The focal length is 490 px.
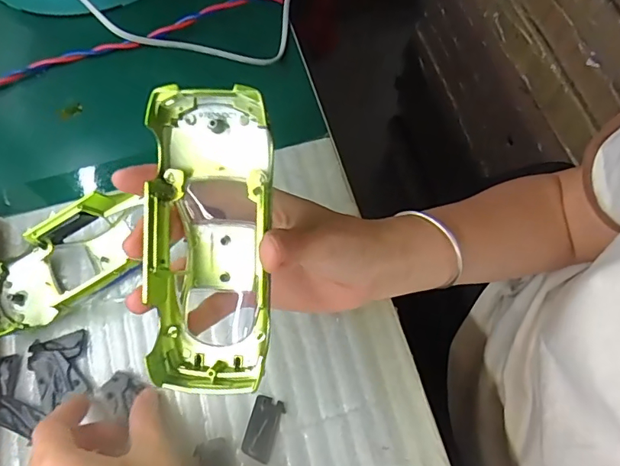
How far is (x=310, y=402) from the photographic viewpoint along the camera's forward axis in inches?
11.41

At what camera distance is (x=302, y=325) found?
305 millimetres

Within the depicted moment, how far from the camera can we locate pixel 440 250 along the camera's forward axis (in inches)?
11.75

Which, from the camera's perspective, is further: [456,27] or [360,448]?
[456,27]

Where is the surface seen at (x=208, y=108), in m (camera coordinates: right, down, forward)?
(-0.046, -0.056, 0.219)

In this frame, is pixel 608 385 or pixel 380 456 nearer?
pixel 608 385

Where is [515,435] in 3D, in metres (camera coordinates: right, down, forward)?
(0.155, 0.152, 0.366)

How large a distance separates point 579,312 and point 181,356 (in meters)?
0.208

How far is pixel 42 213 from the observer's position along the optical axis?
34.4 cm

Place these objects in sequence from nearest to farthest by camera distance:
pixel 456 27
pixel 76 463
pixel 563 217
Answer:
pixel 76 463
pixel 563 217
pixel 456 27

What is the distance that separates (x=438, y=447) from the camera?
0.922 feet

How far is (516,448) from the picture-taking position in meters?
0.360

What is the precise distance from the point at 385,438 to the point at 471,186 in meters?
0.636

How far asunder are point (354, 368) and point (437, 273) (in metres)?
0.079

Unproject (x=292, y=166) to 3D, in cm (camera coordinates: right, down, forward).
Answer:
(-1.3, -4.9, 35.8)

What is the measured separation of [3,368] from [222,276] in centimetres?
16.4

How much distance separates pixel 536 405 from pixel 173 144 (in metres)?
0.322

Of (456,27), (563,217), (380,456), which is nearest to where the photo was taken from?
(380,456)

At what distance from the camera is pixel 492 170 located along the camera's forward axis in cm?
77.2

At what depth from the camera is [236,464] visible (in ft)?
0.907

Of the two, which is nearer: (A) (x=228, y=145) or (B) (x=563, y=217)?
(A) (x=228, y=145)

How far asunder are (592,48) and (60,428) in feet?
1.778

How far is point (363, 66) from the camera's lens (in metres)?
1.474
